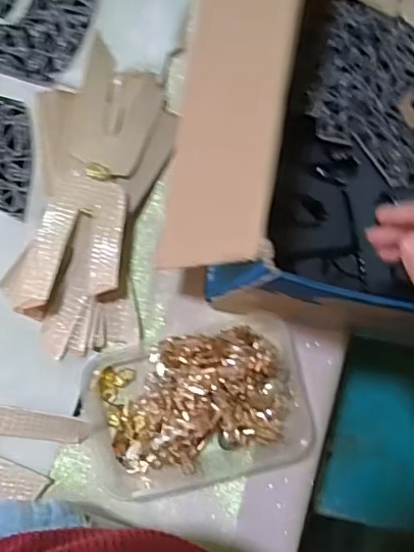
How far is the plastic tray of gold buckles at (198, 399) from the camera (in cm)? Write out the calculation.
Edge pixels: (88, 438), (304, 384)
Physical size ≈ 18.5 cm
Size in the image = √((304 − 88)² + (438 − 384)²) = 223 px
Focal length ≈ 580 px
Depth = focal length × physical size ÷ size in the image = 580 × 18.5 ÷ 223 = 48.1 cm
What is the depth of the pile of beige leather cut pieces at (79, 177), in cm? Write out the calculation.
Edge pixels: (105, 43), (52, 355)
Physical size ≈ 26.7 cm
Size in the image = √((105 − 52)² + (355 − 43)²) = 316 px
Depth = focal length × physical size ÷ size in the image = 580 × 26.7 ÷ 316 = 49.0 cm
